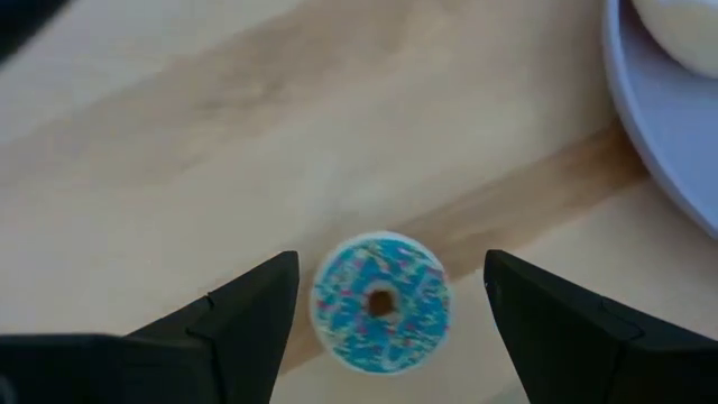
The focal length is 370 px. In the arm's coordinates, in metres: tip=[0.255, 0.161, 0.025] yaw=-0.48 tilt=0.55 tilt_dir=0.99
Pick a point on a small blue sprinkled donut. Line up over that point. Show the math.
Small blue sprinkled donut: pixel (381, 303)
Spot straight below the gripper: (395, 269)
Gap right in the picture ≈ -0.004 m
Gap up in the picture ≈ -0.009 m
Picture right, in the arm's axes = (cos(yaw), sin(yaw)) = (cos(-0.48), sin(-0.48)) = (0.887, -0.462)
Picture up, in the arm's axes = (-sin(yaw), cos(yaw)) = (0.462, 0.887)
Move = gap right * picture right + gap up * picture up = -0.004 * (0.887, -0.462) + (-0.009) * (0.462, 0.887) = (-0.008, -0.006) m
New position = tip + move = (0.255, 0.161) + (-0.008, -0.006) = (0.247, 0.155) m
Distance to move = sqrt((-0.008)^2 + (-0.006)^2) = 0.010 m
Lined up already (within 0.02 m)? 0.010 < 0.02, so yes
